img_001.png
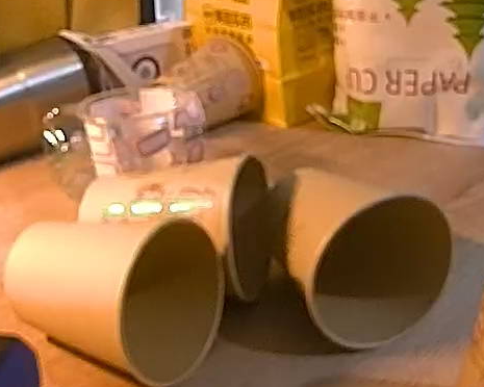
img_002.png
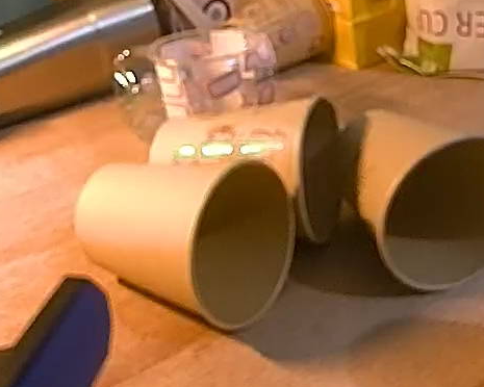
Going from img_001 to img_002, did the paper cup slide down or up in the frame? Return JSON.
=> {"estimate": "up"}
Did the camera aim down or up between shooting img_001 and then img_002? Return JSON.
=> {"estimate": "down"}
